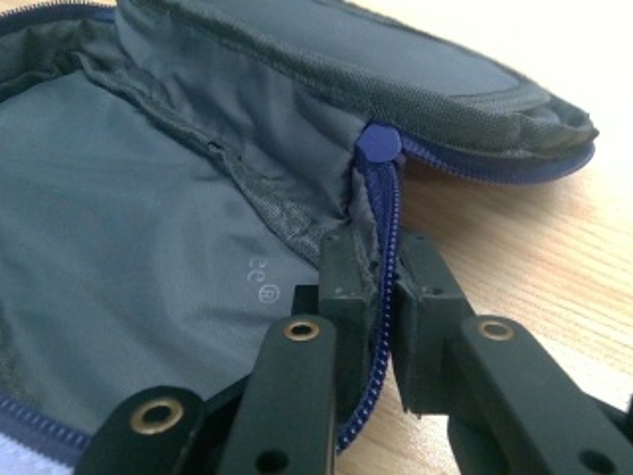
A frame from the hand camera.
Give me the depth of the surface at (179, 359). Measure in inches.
About 4.2 in

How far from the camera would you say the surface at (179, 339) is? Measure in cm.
About 11.2 cm

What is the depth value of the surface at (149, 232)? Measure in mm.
About 146 mm

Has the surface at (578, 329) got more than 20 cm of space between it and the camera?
No

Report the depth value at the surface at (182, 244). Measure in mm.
About 141 mm

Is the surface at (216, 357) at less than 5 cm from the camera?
No

